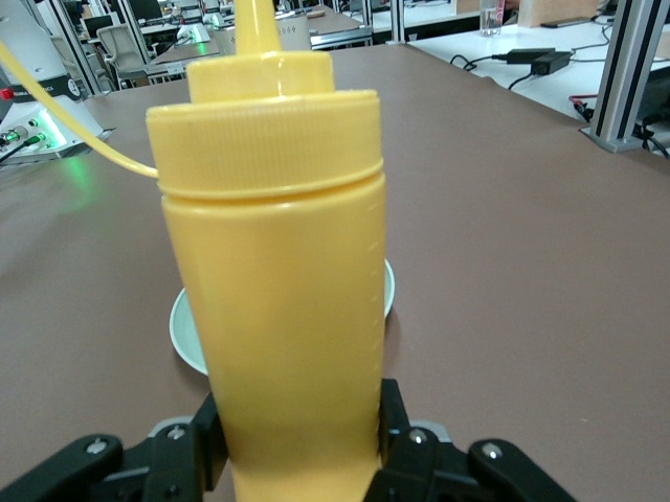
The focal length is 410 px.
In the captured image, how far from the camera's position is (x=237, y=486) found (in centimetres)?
13.6

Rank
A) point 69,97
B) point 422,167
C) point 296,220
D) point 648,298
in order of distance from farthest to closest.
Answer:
1. point 69,97
2. point 422,167
3. point 648,298
4. point 296,220

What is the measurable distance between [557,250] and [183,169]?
0.397 metres

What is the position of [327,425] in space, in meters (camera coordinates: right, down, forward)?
(-0.003, 0.046, 0.107)

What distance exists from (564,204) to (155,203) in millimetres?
561

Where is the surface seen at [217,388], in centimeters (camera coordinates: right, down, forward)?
(-3.3, 3.7, 11.0)

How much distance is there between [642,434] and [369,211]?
10.26 inches

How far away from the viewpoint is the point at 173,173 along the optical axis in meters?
0.083

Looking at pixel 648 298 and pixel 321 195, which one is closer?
pixel 321 195

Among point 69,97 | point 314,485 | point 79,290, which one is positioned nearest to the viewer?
point 314,485

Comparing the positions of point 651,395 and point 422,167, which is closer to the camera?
point 651,395

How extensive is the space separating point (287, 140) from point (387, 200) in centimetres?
45.7

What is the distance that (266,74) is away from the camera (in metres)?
0.078

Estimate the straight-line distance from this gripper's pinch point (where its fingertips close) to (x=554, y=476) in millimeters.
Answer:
164

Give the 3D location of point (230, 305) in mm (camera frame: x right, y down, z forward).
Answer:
(-24, 12, 92)

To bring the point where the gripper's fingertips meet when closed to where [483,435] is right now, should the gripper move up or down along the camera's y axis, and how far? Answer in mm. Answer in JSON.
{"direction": "down", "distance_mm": 56}

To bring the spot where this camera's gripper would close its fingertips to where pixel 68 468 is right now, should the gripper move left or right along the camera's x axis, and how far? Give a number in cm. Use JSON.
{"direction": "left", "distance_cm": 5.5}

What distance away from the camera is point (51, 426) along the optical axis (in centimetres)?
30.5

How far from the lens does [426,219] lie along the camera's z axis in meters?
0.474

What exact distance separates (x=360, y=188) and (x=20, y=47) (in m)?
1.051

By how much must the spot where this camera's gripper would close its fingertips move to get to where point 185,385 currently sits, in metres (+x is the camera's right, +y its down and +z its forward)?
(-0.110, 0.046, 0.157)

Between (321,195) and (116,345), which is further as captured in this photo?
(116,345)

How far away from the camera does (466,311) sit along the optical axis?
0.344 m

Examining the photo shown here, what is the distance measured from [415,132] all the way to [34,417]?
2.122 feet

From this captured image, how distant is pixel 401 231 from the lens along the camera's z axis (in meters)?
0.460

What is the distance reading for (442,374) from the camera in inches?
11.65

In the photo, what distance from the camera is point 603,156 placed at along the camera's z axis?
543mm
